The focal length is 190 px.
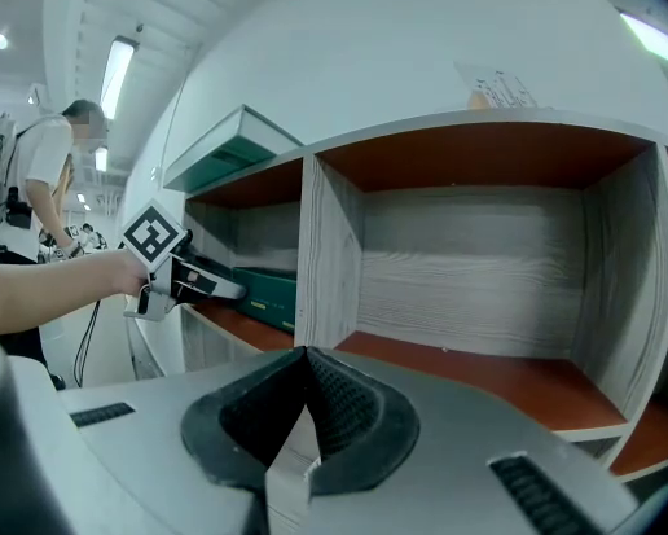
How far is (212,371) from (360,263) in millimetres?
230

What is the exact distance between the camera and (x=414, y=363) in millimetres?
205

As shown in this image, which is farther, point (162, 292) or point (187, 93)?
point (187, 93)

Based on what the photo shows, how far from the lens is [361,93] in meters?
0.26

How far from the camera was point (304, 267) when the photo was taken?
173 mm

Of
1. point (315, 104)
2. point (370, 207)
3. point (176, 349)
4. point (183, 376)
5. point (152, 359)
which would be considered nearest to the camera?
point (183, 376)

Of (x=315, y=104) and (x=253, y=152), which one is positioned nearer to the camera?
(x=253, y=152)

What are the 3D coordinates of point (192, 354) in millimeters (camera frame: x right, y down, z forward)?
(-298, 193, 339)

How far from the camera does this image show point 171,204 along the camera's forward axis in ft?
2.32

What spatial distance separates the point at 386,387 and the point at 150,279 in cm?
27.1

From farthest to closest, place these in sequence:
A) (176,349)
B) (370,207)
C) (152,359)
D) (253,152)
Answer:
(152,359), (176,349), (370,207), (253,152)

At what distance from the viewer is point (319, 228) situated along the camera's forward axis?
18.0 cm

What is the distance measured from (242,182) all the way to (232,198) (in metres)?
0.11

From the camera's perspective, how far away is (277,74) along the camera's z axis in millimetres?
360

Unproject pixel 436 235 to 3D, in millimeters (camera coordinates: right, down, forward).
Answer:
(131, -39, 235)

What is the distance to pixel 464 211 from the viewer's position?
0.711 ft

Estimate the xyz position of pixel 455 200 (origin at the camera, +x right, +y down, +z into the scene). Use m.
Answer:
(0.153, -0.082, 0.221)

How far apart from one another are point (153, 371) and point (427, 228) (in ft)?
5.78

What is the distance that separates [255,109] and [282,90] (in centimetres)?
10.1

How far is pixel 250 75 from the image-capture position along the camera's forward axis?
1.369 ft

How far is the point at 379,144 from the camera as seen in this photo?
144 millimetres

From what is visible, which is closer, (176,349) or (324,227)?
(324,227)

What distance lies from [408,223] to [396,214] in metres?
0.02
